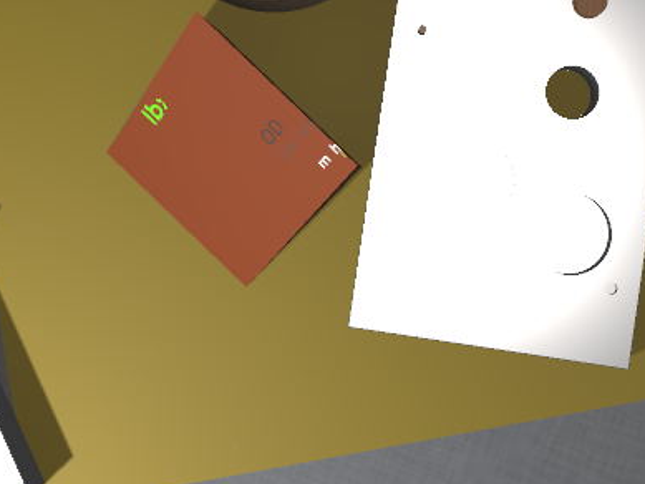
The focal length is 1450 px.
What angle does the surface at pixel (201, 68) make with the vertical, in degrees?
41 degrees.
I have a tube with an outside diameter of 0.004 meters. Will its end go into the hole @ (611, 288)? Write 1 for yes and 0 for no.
1
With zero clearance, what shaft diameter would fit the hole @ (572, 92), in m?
0.028 meters.
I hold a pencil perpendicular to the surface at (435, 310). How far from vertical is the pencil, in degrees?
0 degrees.
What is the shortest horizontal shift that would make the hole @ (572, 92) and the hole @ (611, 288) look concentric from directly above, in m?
0.103 meters.
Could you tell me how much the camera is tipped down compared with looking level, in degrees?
86 degrees.
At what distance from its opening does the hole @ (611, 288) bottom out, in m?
0.005 meters.
